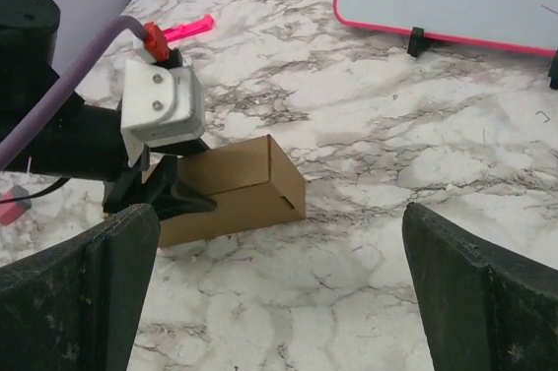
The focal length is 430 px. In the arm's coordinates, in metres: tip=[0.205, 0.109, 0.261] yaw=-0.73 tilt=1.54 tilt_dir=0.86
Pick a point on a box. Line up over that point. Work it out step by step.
Box: pixel (245, 174)
Going straight down, the gripper lands at: (407, 364)
Gap right in the picture ≈ -0.102 m
Gap up in the picture ≈ 0.146 m
Picture right, in the arm's axes = (cos(yaw), sin(yaw)) = (cos(-0.73), sin(-0.73)) = (0.745, -0.667)
Picture up, in the arm's axes = (-sin(yaw), cos(yaw)) = (0.667, 0.745)
Move = gap right * picture right + gap up * picture up = -0.102 * (0.745, -0.667) + 0.146 * (0.667, 0.745) = (0.021, 0.177) m
Goal = tip + move = (0.205, 0.109) + (0.021, 0.177) = (0.226, 0.286) m
Distance to move = sqrt(0.021^2 + 0.177^2) = 0.178 m
Lined up already (within 0.02 m)? 0.178 >= 0.02, so no
